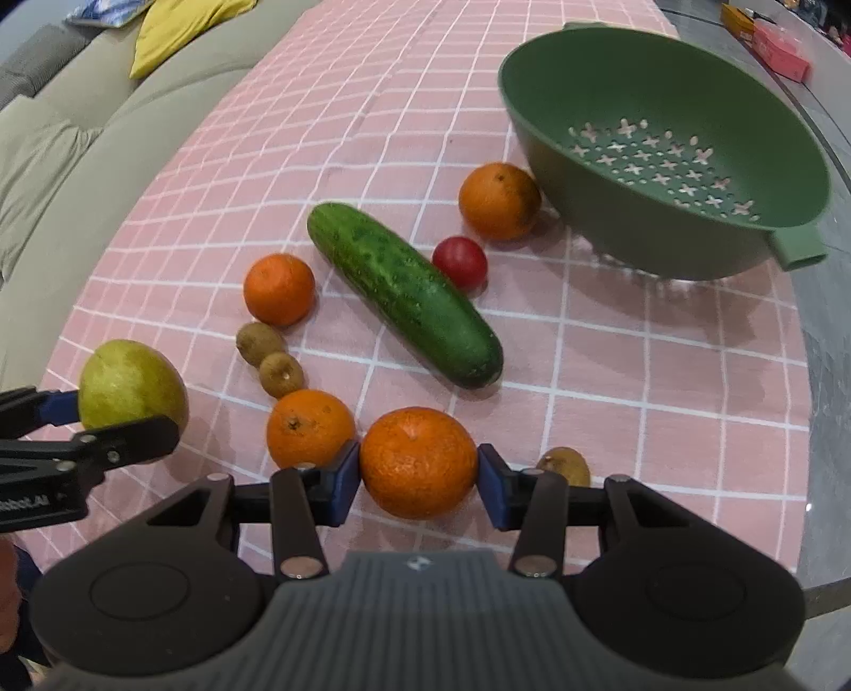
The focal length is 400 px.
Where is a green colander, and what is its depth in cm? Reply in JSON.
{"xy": [657, 147], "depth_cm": 22.8}
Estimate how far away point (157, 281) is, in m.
0.296
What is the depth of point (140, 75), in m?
0.740
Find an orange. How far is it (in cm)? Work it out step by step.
Pixel: (418, 454)
Edge pixels: (418, 407), (418, 519)
Apparent size = 519 - 407 = 112 px
Actual size ≈ 4.0 cm
Distance from the camera = focal length × actual size / apparent size = 400 × 4.0 / 112 = 14.3 cm
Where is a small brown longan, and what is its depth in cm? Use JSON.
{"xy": [258, 339], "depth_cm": 21.0}
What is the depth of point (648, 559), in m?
0.054
